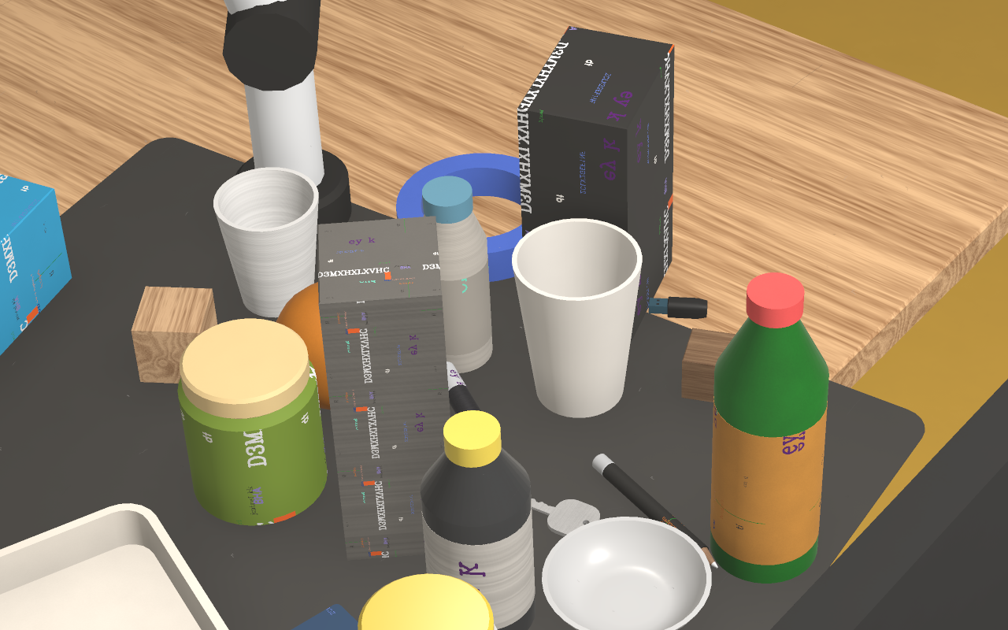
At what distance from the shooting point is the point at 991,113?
170.7cm

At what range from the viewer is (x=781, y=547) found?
4.447 ft

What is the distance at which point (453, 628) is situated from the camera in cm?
116.6

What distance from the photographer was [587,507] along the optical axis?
142.0cm

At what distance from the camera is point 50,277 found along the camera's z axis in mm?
1577

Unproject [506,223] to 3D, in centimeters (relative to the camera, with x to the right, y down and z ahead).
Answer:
(0.2, -6.1, 163.3)

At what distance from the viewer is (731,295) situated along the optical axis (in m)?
1.567

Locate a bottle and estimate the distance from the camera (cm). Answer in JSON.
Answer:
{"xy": [481, 518], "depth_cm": 128.0}

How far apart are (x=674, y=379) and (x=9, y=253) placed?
422 millimetres

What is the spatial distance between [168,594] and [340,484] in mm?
119

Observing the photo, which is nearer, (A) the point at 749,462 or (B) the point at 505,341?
(A) the point at 749,462

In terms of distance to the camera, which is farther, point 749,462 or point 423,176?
point 423,176

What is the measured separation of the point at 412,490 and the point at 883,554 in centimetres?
63.1

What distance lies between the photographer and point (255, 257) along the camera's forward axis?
5.004 feet

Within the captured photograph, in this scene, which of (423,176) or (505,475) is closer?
(505,475)

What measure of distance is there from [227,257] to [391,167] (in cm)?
14.2

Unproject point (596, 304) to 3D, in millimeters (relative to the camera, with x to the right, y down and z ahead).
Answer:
(54, -6, 1412)

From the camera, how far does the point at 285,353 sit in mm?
1385
